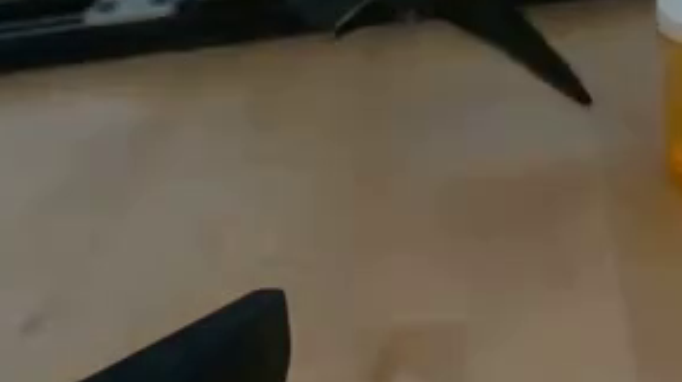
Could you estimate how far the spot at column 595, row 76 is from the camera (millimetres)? 316mm
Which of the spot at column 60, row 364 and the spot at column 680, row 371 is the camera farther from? The spot at column 60, row 364
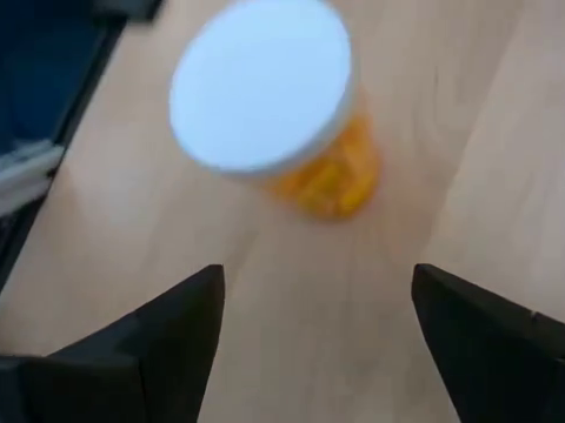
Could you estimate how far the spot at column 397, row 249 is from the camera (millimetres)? 126mm
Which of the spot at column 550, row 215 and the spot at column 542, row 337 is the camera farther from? The spot at column 550, row 215
